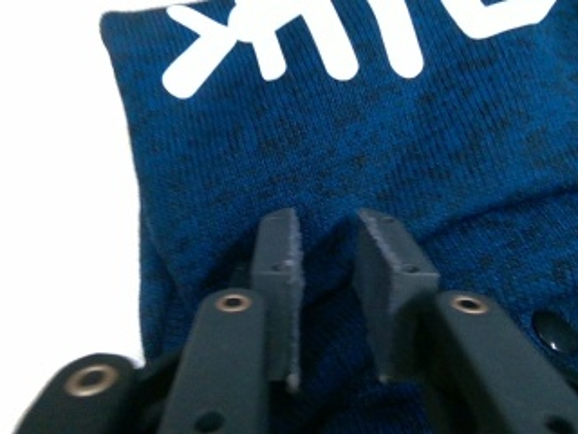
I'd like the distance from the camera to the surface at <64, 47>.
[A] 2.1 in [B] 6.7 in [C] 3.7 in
[B] 6.7 in
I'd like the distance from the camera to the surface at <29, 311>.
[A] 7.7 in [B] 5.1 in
[B] 5.1 in
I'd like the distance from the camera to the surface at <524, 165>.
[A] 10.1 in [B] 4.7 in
[B] 4.7 in
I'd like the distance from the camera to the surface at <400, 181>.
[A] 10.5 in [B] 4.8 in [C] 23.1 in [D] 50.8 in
[B] 4.8 in
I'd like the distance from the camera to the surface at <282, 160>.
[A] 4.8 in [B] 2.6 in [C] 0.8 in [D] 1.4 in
[A] 4.8 in
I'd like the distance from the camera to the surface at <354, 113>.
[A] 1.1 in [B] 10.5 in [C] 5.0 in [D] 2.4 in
[C] 5.0 in
